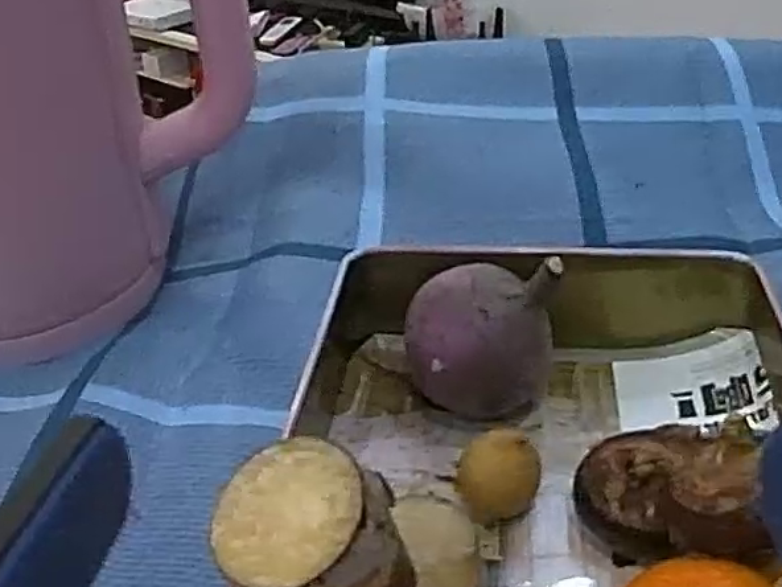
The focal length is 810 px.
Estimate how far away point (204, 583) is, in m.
0.209
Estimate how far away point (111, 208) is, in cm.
31.8
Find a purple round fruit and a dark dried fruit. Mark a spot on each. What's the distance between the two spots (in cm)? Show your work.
Purple round fruit: pixel (477, 344), depth ≈ 25.1 cm
Dark dried fruit: pixel (655, 479), depth ≈ 20.6 cm
Offset across the image ≈ 5.6 cm
Depth offset = 25.1 - 20.6 = 4.5 cm
Straight-line distance = √(offset across the image² + depth offset²) = √(5.6² + 4.5²) = 7.2 cm
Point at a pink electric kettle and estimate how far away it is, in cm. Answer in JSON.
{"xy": [25, 79], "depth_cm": 27.6}
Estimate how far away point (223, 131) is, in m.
0.340
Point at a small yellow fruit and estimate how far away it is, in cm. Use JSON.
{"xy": [498, 476], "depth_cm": 21.8}
